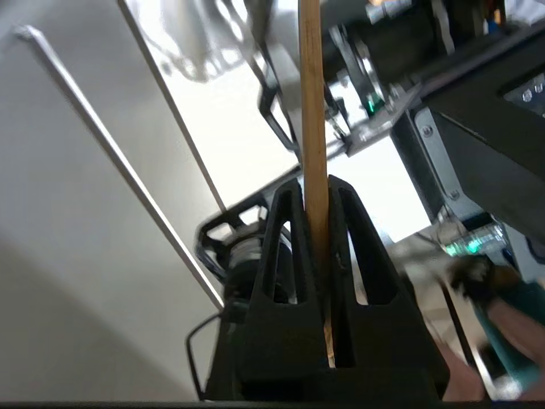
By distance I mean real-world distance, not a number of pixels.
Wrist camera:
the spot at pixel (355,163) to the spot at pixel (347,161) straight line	1.0 cm
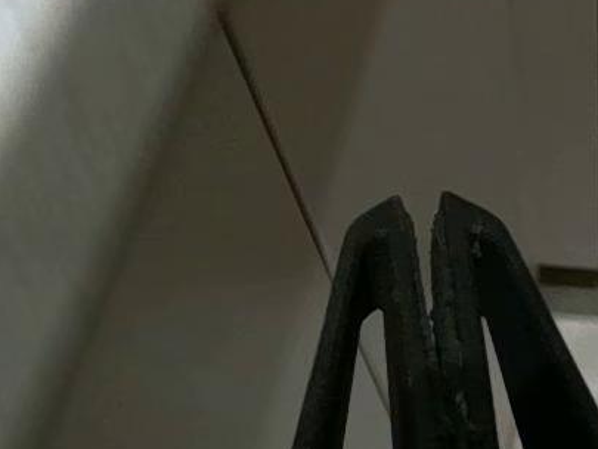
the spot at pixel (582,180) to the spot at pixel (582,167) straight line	2.1 cm
